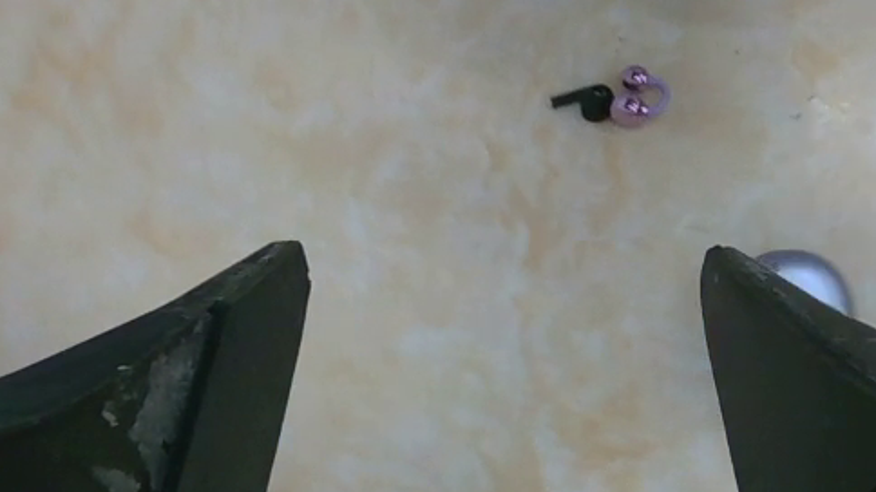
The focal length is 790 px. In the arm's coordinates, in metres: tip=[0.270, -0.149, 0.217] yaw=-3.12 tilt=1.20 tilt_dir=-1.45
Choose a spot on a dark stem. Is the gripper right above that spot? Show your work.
Dark stem: at (594, 104)
Spot straight below the gripper: (621, 359)
Offset right in the picture ≈ -0.006 m
Offset up in the picture ≈ 0.116 m
Picture right, in the arm's axes = (cos(yaw), sin(yaw)) = (cos(-3.12), sin(-3.12)) = (-1.000, -0.022)
Picture up, in the arm's axes = (-sin(yaw), cos(yaw)) = (0.022, -1.000)
Move = offset right × picture right + offset up × picture up = -0.006 × (-1.000, -0.022) + 0.116 × (0.022, -1.000) = (0.009, -0.116) m
Goal = tip + move = (0.270, -0.149) + (0.009, -0.116) = (0.279, -0.265) m
Length of the move = √(0.009² + (-0.116)²) = 0.116 m
Lined up (within 0.02 m)? 0.116 ≥ 0.02, so no
